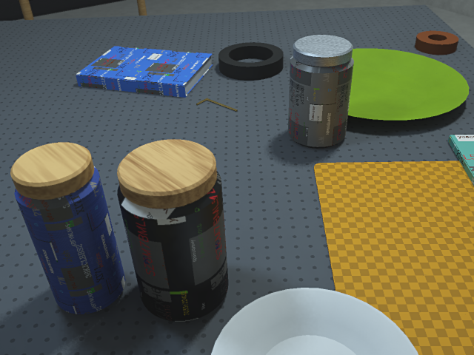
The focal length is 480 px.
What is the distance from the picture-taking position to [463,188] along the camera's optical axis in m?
0.529

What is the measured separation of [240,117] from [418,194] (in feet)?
0.891

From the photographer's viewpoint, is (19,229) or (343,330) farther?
(19,229)

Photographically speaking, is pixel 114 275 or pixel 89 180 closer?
pixel 89 180

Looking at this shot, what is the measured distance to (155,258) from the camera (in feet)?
1.153

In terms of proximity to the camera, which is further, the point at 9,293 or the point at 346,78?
the point at 346,78

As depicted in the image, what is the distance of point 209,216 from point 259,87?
453 millimetres

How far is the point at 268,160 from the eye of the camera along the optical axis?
590 mm

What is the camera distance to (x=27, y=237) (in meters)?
0.492

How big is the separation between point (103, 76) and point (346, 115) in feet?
1.311

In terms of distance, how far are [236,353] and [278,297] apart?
2.28 inches

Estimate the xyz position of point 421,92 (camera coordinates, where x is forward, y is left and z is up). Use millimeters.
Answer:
(716, -277, 127)

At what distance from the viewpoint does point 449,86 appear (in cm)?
70.8

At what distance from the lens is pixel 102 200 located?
368 millimetres

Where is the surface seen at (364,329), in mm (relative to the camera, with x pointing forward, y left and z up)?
(369, -99, -118)

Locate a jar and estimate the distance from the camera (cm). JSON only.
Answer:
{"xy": [69, 225], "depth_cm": 34.8}

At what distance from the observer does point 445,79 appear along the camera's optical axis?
727 mm

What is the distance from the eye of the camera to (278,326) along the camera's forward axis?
379 mm
